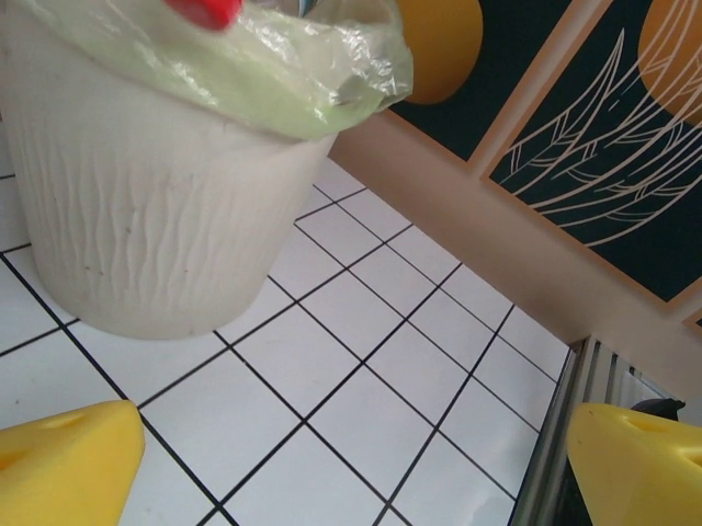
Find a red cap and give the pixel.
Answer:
(208,11)

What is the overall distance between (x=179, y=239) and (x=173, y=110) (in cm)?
10.2

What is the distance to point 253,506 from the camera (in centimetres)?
32.6

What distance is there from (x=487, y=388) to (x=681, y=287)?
32.6cm

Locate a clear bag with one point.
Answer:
(285, 66)

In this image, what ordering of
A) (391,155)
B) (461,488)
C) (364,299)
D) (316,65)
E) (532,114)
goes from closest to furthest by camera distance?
(316,65), (461,488), (364,299), (532,114), (391,155)

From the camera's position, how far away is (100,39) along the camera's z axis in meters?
0.195

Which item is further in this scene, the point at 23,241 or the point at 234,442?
the point at 23,241

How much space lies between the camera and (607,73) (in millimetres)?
548

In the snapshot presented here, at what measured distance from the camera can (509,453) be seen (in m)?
0.456

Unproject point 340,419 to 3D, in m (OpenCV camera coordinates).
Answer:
(-0.008, 0.144, 0.407)

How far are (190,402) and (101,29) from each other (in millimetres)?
280

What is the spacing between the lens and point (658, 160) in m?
0.552

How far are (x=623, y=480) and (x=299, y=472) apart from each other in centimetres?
32.3

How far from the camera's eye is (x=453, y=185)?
2.348 feet

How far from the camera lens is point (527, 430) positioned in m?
0.488

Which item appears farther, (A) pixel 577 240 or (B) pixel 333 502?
(A) pixel 577 240

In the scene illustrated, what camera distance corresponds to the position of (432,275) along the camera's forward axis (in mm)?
628

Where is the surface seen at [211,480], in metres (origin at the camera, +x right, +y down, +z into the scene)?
(-0.105, 0.163, 0.327)
